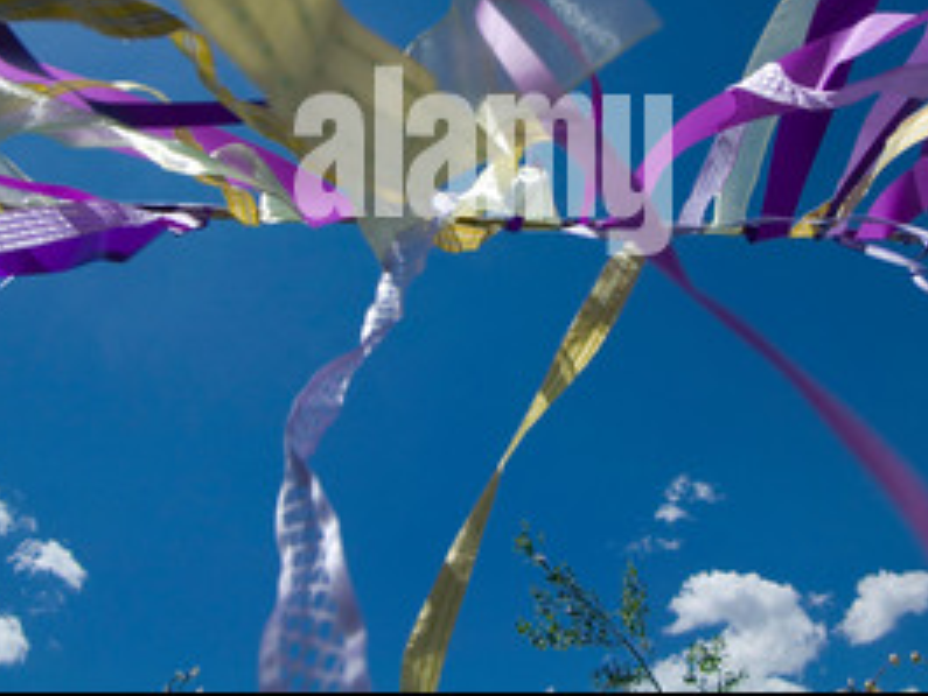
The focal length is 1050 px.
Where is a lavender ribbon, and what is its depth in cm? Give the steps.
Location: (309, 515)
Edges: (292, 690), (397, 232)
Size in pixels = √((397 - 292)² + (690 - 232)²) = 470 px
Physical size ≈ 45.0 cm
Distance from the camera = focal length · physical size / size in pixels = 1050 · 45.0 / 470 = 100.5 cm
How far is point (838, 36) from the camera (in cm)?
159.0
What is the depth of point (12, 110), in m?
1.456
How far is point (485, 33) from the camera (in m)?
1.312
